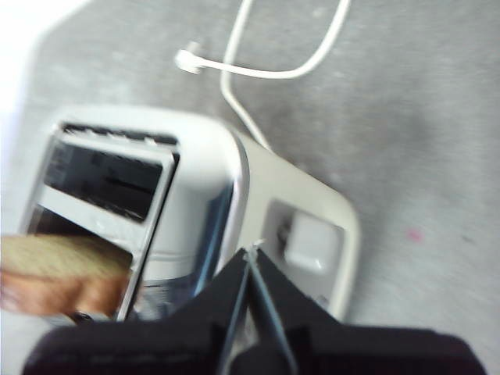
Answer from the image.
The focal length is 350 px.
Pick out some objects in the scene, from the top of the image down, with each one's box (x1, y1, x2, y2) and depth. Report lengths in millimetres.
white toaster: [23, 106, 360, 320], 184 mm
bread slice: [0, 234, 132, 315], 190 mm

